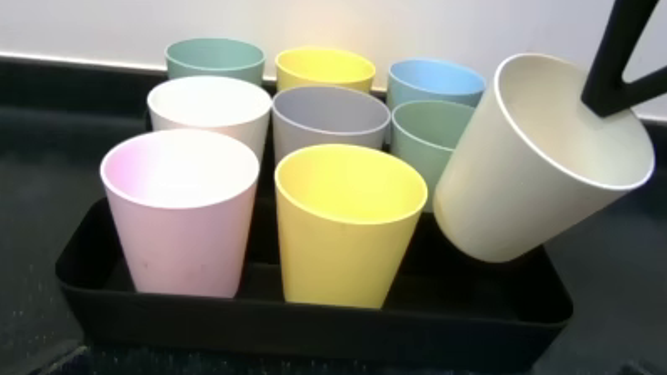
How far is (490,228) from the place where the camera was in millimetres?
262

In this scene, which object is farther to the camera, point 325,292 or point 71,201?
point 71,201

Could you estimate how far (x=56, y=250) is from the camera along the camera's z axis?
0.338 metres

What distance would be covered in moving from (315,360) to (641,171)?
0.179m

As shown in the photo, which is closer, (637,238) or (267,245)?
(267,245)

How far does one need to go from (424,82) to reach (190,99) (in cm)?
19.1

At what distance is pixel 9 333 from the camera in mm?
275

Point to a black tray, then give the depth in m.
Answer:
(302, 327), 0.268 m

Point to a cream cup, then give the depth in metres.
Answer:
(537, 159), 0.223 metres

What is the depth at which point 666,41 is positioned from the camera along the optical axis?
0.534m

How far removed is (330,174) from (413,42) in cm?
26.7

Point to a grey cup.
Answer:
[329, 121]

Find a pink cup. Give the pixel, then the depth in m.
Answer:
(181, 210), 0.238 m

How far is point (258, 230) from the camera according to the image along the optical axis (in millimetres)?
344

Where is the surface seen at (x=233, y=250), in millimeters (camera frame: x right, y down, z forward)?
(-51, 32, 274)

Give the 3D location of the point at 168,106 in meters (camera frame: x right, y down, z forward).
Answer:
(-0.104, -0.051, 0.342)

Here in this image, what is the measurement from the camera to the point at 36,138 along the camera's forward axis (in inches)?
18.18

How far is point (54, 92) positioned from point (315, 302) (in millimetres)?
366

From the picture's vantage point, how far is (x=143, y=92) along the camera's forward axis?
50.5cm

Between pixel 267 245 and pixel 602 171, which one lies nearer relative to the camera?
pixel 602 171

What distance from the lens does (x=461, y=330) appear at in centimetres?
26.7

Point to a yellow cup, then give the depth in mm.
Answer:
(347, 225), 244 mm
